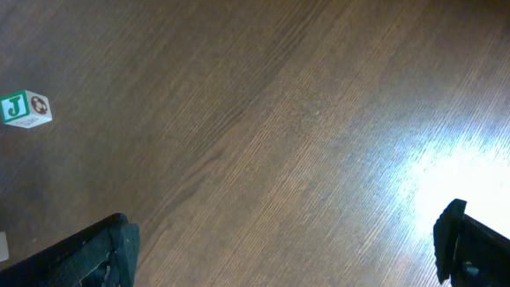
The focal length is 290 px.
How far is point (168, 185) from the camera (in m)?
0.317
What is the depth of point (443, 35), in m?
0.342
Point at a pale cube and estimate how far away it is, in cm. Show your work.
Location: (24, 106)
Edges: (21, 91), (29, 127)
Size in the image = √((29 - 21)² + (127 - 91)²) = 37 px
True size ≈ 4.2 cm
Depth = focal length × true size / size in the image = 290 × 4.2 / 37 = 32.9 cm
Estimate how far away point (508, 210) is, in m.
0.309
